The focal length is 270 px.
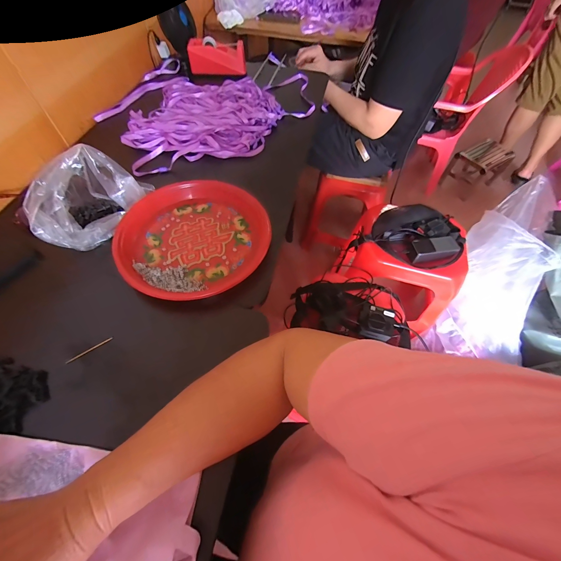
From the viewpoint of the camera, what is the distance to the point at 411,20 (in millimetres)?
674

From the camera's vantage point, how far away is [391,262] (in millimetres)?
800

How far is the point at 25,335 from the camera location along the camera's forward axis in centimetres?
36.4

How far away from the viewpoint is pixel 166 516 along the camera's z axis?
259 millimetres

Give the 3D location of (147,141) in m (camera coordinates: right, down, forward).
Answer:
(-0.287, -0.301, 0.587)

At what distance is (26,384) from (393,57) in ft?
3.378

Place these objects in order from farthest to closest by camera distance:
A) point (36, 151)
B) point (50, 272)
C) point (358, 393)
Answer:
point (36, 151) → point (50, 272) → point (358, 393)

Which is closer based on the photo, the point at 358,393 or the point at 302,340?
the point at 358,393

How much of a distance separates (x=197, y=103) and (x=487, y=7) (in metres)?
1.533

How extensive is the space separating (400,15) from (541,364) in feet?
3.776

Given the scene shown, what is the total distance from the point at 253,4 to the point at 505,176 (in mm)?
1664

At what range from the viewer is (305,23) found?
1044 millimetres

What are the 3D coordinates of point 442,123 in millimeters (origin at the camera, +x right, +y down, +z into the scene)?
(883, -852, 1476)

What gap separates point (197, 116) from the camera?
0.609 metres

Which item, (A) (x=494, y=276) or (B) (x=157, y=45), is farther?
(A) (x=494, y=276)

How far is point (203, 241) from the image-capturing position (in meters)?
0.453

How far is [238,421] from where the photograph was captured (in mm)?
262

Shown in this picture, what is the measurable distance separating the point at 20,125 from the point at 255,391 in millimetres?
664

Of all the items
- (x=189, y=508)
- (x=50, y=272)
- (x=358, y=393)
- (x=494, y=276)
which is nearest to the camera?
(x=358, y=393)

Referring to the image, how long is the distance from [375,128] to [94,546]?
3.210 ft

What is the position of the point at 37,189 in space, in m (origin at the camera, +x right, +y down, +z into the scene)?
(-0.337, -0.127, 0.377)

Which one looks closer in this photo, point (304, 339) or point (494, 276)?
point (304, 339)

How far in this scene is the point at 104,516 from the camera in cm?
22.1
